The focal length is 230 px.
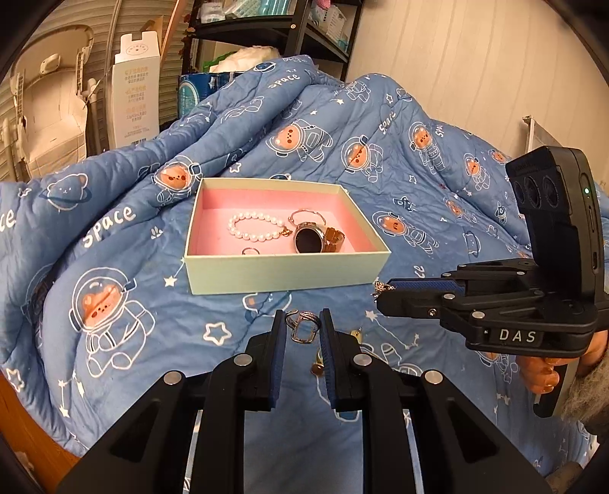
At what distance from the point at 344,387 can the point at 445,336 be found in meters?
0.21

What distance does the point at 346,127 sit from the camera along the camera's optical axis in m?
0.39

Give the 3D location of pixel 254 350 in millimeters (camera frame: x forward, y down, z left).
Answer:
(90, 39, 21)

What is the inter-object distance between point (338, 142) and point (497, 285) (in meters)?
0.37

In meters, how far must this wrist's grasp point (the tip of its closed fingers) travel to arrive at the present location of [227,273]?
0.09

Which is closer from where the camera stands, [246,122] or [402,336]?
[402,336]

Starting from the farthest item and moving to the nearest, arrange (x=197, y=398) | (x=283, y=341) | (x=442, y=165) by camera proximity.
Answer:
(x=442, y=165) > (x=283, y=341) > (x=197, y=398)

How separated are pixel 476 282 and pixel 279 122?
1.461ft

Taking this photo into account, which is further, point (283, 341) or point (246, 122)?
point (246, 122)

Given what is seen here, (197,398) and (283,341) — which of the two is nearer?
(197,398)

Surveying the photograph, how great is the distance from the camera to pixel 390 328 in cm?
22.0

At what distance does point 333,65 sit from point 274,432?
159.9 cm

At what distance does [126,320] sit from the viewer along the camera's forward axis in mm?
149

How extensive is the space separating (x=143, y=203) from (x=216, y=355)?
0.20 m

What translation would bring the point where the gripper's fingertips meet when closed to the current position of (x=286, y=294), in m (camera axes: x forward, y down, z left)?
(0.097, 0.003, 0.017)

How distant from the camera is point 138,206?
8.76 inches

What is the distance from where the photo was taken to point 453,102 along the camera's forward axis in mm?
934

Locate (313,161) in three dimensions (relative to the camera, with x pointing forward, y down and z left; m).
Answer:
(0.396, -0.170, -0.016)

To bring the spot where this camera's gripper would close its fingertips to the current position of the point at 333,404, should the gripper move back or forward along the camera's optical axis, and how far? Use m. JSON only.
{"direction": "back", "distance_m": 0.063}

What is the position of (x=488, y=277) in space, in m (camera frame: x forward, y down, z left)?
(0.133, 0.016, -0.137)

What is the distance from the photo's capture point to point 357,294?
24.8cm

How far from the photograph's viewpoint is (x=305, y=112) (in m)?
0.38

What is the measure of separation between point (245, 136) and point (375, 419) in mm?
388

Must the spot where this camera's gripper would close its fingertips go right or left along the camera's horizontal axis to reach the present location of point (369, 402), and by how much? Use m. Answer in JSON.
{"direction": "right", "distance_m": 0.020}

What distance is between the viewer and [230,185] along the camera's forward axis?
290 mm

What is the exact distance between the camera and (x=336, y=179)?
1.393 feet

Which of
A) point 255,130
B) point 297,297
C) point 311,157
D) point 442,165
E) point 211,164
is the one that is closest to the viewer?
point 297,297
